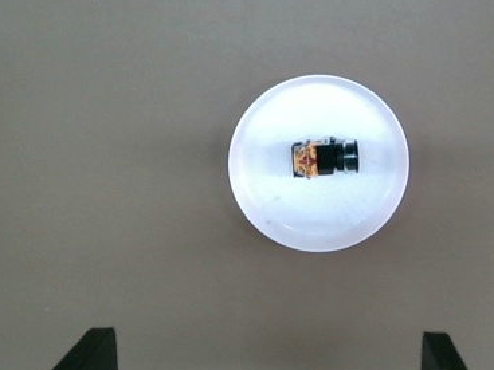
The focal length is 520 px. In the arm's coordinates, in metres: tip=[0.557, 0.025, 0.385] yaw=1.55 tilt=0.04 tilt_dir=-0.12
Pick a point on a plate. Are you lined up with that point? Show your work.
Plate: at (324, 213)
Where the gripper would land: (295, 159)
Offset right in the image: about 0.030 m
Offset up in the image: about -0.064 m
Image right, in the arm's axes = (cos(yaw), sin(yaw)) = (cos(1.55), sin(1.55)) = (0.021, 1.000)
Image up, in the arm's axes = (-sin(yaw), cos(yaw)) = (-1.000, 0.021)
Move = offset right * image right + offset up * image up = 0.030 * (0.021, 1.000) + (-0.064) * (-1.000, 0.021) = (0.065, 0.029) m
Target = tip + move = (0.557, 0.025) + (0.065, 0.029) = (0.622, 0.054) m
Distance to move = sqrt(0.065^2 + 0.029^2) = 0.071 m
Lined up (within 0.02 m)? 0.071 >= 0.02, so no
